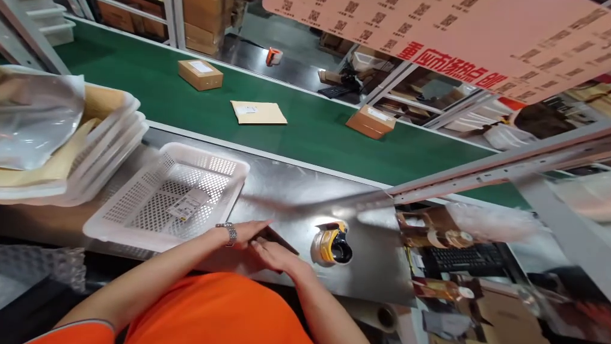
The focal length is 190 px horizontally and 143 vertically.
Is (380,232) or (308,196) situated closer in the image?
(308,196)

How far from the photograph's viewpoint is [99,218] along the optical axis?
0.409 m

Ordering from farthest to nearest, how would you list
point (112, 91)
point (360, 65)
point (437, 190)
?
point (360, 65) → point (437, 190) → point (112, 91)

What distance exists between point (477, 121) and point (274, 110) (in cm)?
198.2

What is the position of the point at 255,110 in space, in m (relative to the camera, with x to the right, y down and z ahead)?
(-0.272, -0.442, 0.970)

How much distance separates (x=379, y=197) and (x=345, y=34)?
92.7 cm

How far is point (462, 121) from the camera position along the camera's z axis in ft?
6.434

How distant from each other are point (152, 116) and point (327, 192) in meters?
1.055

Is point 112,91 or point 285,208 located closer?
point 112,91

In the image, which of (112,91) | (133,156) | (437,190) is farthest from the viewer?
(437,190)

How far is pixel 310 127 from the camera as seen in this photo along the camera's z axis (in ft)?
3.821

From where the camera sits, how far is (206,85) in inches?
36.16

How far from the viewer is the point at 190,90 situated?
37.36 inches

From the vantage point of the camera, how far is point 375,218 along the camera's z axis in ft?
3.208

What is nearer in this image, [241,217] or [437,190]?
[241,217]

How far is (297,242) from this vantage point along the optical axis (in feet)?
2.403

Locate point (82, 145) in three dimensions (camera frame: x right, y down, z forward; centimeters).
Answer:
(-49.5, -7.5, 32.6)

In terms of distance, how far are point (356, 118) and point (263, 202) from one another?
935mm

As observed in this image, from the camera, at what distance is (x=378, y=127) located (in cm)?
127.6

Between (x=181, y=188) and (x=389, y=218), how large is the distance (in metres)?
0.929

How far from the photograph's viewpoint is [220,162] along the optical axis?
68.7 cm

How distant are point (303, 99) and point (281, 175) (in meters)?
0.831

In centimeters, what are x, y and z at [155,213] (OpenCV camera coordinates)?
(-49.3, 18.5, 55.7)
